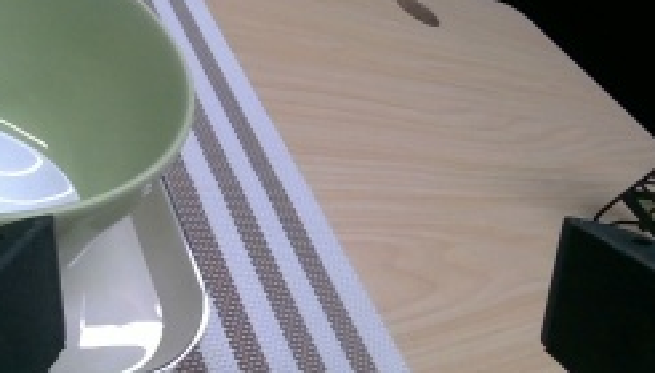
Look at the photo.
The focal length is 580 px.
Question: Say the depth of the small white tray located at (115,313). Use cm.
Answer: 17.1 cm

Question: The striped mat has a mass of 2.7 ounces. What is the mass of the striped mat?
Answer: The striped mat has a mass of 2.7 ounces.

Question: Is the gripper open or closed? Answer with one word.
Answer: Open

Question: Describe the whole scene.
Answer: A green bowl and a pale tray sit on the left, with a striped placemat running beneath them across a light wood-grain table. Two dark gripper fingers show at the lower left and right edges. The area past the table's edge at the upper right is black, and something dark with thin bars or wires is at the right side.

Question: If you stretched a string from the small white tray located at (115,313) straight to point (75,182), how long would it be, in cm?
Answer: 4.3 cm

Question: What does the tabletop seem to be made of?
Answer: It seems to be made of light-coloured wood or a wood-look laminate.

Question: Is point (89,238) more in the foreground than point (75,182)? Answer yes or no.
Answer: yes

